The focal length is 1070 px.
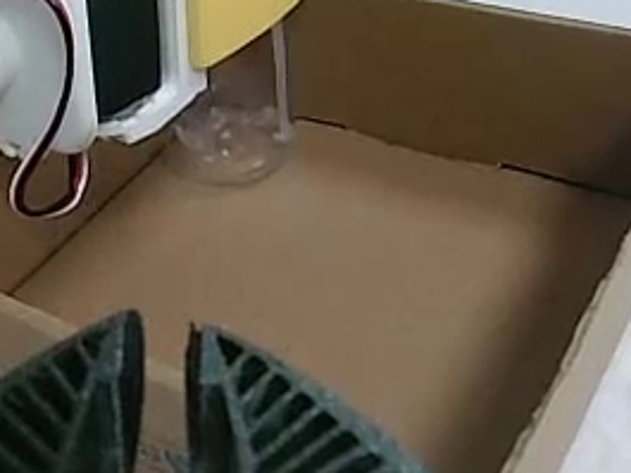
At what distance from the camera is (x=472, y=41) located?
297mm

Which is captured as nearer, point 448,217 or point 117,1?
point 117,1

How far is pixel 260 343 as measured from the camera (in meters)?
0.28

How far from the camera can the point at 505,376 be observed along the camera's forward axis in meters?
0.27

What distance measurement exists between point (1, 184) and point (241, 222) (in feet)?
0.24

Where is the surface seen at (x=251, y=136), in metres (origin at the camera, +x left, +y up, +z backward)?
(0.020, 0.031, -0.331)

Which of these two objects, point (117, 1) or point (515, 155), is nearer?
point (117, 1)

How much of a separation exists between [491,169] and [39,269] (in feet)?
0.46

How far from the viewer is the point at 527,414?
265 mm

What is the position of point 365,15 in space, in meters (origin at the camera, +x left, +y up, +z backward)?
(-0.014, 0.064, -0.309)

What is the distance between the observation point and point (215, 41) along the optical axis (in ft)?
0.82

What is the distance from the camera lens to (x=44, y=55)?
220 mm

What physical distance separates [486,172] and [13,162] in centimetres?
14.1

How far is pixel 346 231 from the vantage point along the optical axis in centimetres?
31.4

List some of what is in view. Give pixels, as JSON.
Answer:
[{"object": "box", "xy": [622, 215]}]

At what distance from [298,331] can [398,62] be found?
87 millimetres

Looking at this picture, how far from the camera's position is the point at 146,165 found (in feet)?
1.12
